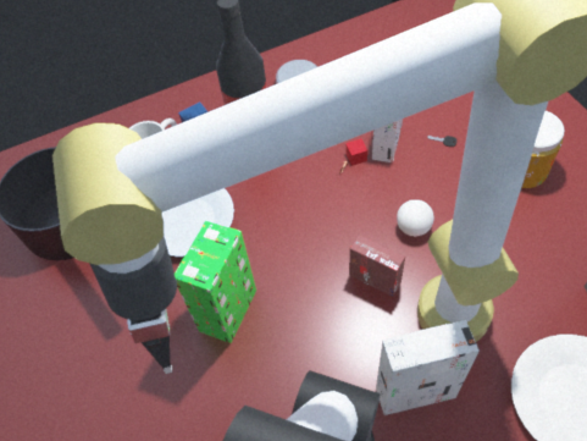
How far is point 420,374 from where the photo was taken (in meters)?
0.70

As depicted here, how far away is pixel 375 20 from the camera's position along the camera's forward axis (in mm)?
1271

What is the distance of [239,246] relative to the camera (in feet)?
2.63

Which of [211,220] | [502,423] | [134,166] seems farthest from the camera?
[211,220]

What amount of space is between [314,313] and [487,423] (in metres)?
0.28

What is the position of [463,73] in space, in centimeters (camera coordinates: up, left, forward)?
(10.6, -12.2, 43.9)

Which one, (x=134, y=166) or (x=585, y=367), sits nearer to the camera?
(x=134, y=166)

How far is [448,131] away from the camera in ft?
3.56

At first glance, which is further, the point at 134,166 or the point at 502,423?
the point at 502,423

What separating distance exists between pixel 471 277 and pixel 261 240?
38.1cm

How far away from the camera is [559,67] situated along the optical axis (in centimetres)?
43.9

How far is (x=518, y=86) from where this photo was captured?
441mm

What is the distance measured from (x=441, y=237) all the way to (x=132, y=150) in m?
0.43

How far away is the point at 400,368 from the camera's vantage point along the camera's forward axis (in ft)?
2.20

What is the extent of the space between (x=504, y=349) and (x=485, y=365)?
38 mm

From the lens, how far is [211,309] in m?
0.80

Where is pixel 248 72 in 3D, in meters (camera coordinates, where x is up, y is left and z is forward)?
(0.227, 0.070, 0.924)
